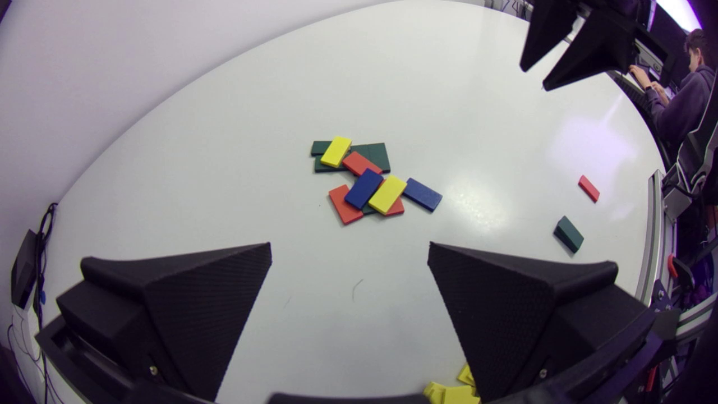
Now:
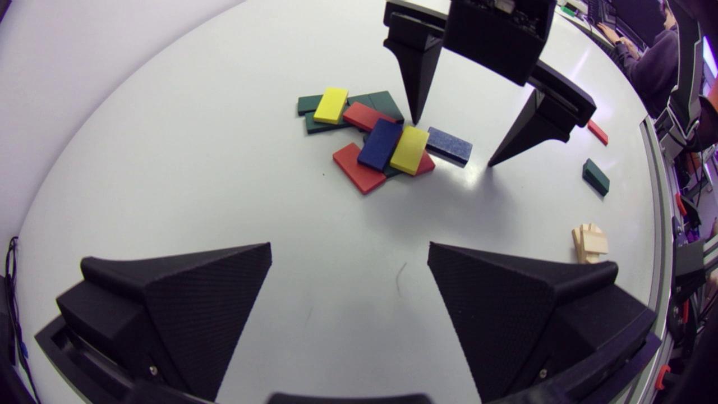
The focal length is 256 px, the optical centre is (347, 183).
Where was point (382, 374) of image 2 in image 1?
[327, 357]
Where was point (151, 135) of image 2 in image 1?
[195, 150]
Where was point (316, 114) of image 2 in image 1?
[323, 158]
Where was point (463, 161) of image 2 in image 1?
[430, 209]
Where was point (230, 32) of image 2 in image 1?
[270, 67]
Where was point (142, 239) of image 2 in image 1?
[179, 230]
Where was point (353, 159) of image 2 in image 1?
[342, 197]
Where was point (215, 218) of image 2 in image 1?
[237, 225]
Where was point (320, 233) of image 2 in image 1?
[307, 248]
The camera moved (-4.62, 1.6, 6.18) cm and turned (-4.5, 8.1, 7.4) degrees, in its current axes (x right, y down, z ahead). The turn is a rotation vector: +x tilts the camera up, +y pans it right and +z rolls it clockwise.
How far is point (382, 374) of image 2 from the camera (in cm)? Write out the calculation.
Match in image 1: (327, 357)
Lens distortion: too large to triangulate
Estimated depth ≈ 12.6 cm
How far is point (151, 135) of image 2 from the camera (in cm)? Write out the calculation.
Match in image 1: (195, 150)
Lens distortion: too large to triangulate
Estimated depth ≈ 23.4 cm
